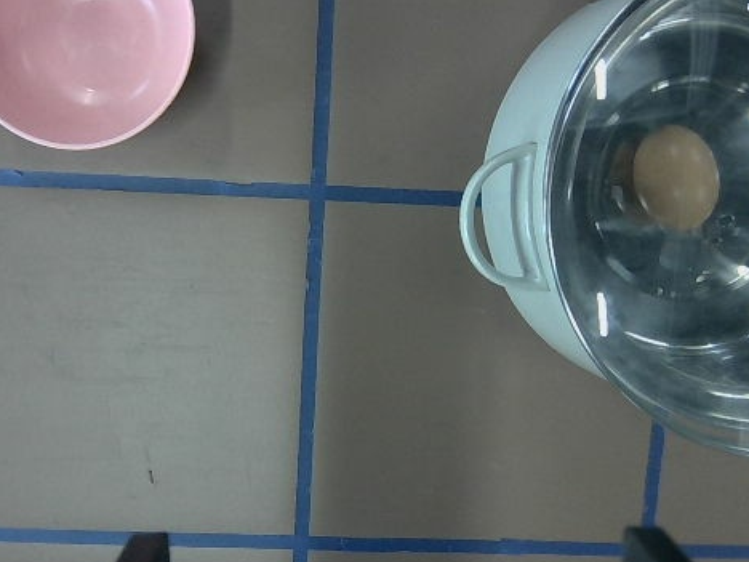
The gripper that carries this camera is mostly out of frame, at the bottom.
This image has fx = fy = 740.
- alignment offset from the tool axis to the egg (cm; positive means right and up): +17.6, +9.6
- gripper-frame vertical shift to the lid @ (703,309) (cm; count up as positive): +1.1
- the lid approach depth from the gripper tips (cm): 28.0
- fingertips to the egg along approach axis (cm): 25.9
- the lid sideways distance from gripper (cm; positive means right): +20.7
